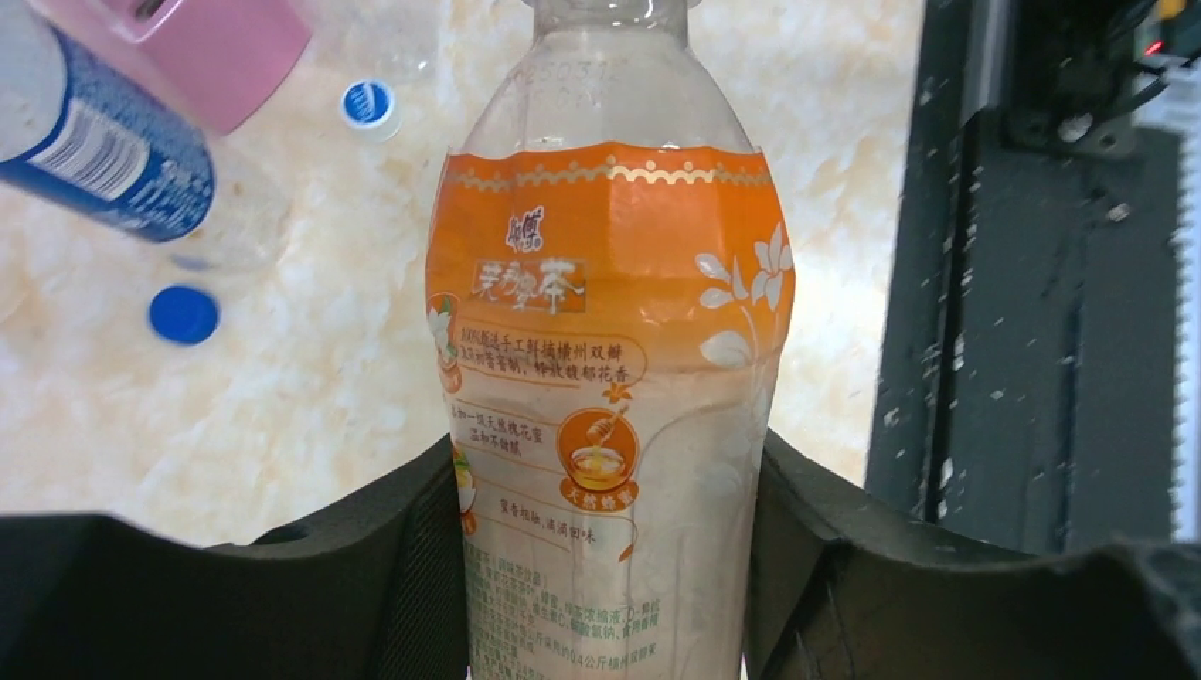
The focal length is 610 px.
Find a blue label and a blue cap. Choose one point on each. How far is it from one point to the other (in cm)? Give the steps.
Blue label: pixel (118, 163), depth ≈ 21.3 cm
Blue cap: pixel (186, 315), depth ≈ 31.0 cm
Difference across the image ≈ 6.6 cm
Depth difference = 31.0 - 21.3 = 9.7 cm
Total distance = √(difference across the image² + depth difference²) = √(6.6² + 9.7²) = 11.7 cm
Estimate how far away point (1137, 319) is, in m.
0.325
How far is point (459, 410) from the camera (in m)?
0.097
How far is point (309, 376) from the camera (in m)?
0.316
